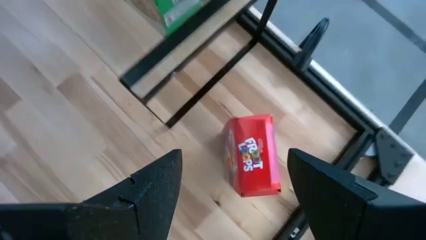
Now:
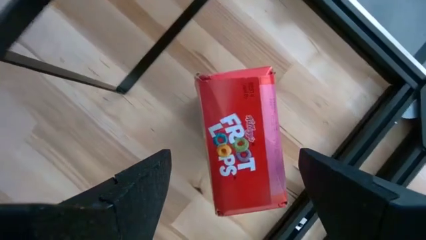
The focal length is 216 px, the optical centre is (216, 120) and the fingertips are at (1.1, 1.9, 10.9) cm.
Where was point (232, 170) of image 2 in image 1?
[250, 168]
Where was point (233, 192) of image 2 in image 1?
[250, 180]
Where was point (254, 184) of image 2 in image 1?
[262, 176]
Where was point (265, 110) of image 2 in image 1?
[268, 137]
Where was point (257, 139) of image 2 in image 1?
[264, 151]
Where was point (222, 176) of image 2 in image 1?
[244, 171]
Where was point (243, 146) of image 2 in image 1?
[256, 154]
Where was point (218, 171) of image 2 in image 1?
[242, 168]
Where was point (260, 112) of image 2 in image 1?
[266, 137]
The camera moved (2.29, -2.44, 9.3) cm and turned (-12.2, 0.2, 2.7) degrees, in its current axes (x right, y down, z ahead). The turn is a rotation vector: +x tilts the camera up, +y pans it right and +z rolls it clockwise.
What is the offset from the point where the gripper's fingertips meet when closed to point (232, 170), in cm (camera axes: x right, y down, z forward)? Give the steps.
Same point in image 1: (250, 168)
Lens distortion: small
With the camera's turn undone = (250, 168) rotated by (12.2, -0.2, -2.7) degrees = (250, 120)
Disparity in y = 120 - 170 = -50 px
Pixels from centre = 120 - 120 = 0 px
Depth = (focal length * move down - pixels from centre * move ahead) / disparity = (216 * (-2.44) - 0 * 9.3) / (-50) = (-527.04 - 0) / (-50) = -527.04 / (-50) = 10.5 cm
Right of the camera = (x - centre x) * depth / focal length = (232 - 216) * 10.5 / 216 = 0.8 cm
Down from the camera = (y - centre y) * depth / focal length = (170 - 120) * 10.5 / 216 = 2.4 cm
From the fingertips = (right, down, depth) - fingertips = (0.8, 2.4, 10.5) - (1.1, 1.9, 10.9) = (-0.3, 0.5, -0.4) cm
Would the fingertips close on that exact spot? yes
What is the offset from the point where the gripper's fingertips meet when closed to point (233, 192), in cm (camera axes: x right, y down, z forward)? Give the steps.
Same point in image 1: (250, 180)
Lens distortion: small
With the camera's turn undone = (250, 180) rotated by (12.2, -0.2, -2.7) degrees = (250, 131)
Disparity in y = 131 - 192 = -61 px
Pixels from centre = 131 - 120 = 11 px
Depth = (focal length * move down - pixels from centre * move ahead) / disparity = (216 * (-2.44) - 11 * 9.3) / (-61) = (-527.04 - 102.3) / (-61) = -629.34 / (-61) = 10.3 cm
Right of the camera = (x - centre x) * depth / focal length = (233 - 216) * 10.3 / 216 = 0.8 cm
Down from the camera = (y - centre y) * depth / focal length = (192 - 120) * 10.3 / 216 = 3.4 cm
From the fingertips = (right, down, depth) - fingertips = (0.8, 3.4, 10.3) - (1.1, 1.9, 10.9) = (-0.3, 1.5, -0.6) cm
Would the fingertips close on that exact spot? maybe
